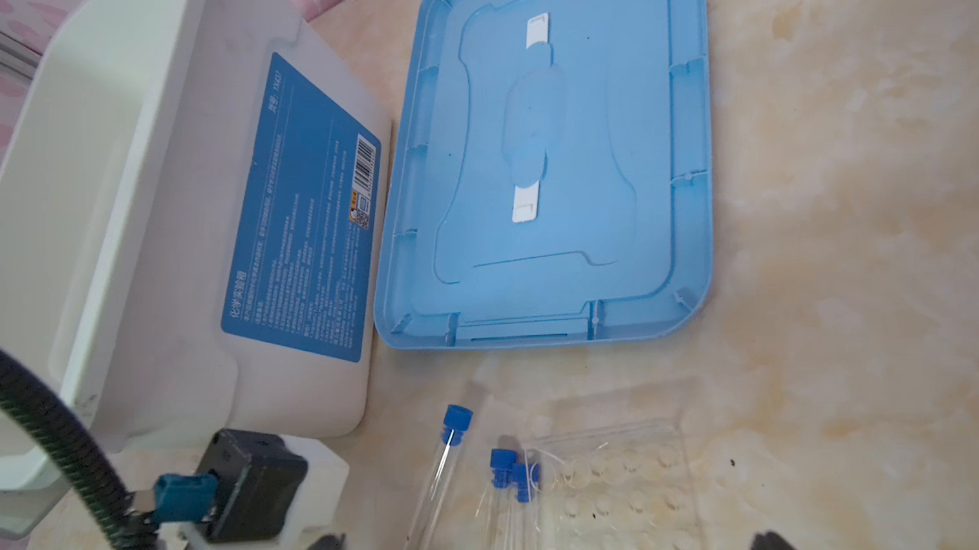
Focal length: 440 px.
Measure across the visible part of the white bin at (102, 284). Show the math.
Actual size ≈ 27.6 cm
Opposite edges: (124, 444), (288, 2)
Apparent size = √((288 - 124)² + (444 - 2)²) = 471 px
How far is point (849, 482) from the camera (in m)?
0.19
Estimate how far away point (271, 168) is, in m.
0.28
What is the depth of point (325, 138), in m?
0.32
